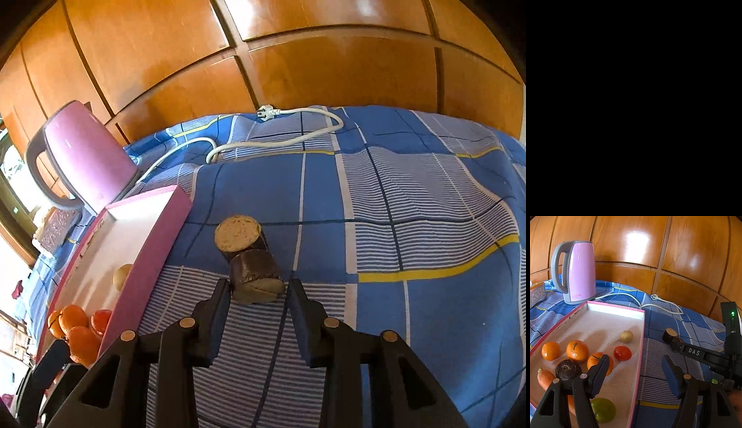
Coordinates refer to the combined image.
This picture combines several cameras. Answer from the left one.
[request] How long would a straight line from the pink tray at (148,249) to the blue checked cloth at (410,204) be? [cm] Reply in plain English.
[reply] Estimated: 22.5 centimeters.
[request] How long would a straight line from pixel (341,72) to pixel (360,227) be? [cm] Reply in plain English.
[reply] Estimated: 29.8 centimeters.
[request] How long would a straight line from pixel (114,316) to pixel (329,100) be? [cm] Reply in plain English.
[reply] Estimated: 42.3 centimeters.
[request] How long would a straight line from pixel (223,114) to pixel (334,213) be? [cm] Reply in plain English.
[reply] Estimated: 31.9 centimeters.
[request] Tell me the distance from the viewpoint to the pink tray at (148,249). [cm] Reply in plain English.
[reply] Roughly 15.0 centimeters from the viewpoint.
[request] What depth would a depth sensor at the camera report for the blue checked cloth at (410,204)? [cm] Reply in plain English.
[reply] About 13.6 centimeters from the camera.
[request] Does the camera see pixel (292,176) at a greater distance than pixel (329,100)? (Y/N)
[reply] N
